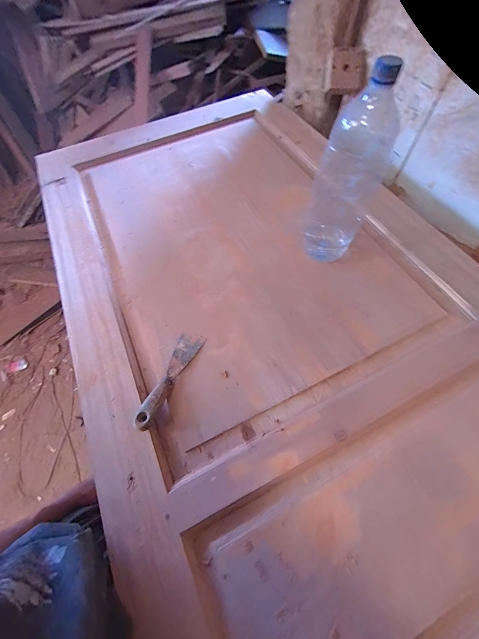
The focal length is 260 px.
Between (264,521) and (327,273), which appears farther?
(327,273)

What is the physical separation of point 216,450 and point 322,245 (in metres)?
0.450

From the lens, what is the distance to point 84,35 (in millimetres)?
979

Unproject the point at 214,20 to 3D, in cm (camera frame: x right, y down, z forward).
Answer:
(-10.0, -118.2, 102.2)

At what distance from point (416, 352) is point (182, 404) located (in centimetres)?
41.9

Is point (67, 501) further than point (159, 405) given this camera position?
Yes

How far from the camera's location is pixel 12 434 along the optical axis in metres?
1.444

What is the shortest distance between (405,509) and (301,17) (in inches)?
49.40

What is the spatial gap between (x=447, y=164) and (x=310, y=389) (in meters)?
0.713

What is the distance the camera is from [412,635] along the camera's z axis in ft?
0.988

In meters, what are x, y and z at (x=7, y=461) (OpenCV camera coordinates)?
(-1.255, 0.770, 1.398)

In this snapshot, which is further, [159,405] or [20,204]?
[20,204]

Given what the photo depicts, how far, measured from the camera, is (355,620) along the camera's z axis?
309 millimetres

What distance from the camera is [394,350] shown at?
0.466m

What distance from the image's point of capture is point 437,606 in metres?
0.310

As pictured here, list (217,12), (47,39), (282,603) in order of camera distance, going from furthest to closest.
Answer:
(47,39)
(217,12)
(282,603)

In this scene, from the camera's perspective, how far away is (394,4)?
2.120 ft

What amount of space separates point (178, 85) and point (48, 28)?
26.39 inches

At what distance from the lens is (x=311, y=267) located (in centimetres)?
54.2

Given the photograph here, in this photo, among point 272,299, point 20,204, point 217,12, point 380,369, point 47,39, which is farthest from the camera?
point 20,204

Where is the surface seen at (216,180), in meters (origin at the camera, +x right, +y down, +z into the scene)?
(-0.065, -0.388, 0.723)

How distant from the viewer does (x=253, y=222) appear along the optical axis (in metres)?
0.622

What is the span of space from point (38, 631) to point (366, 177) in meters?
0.652
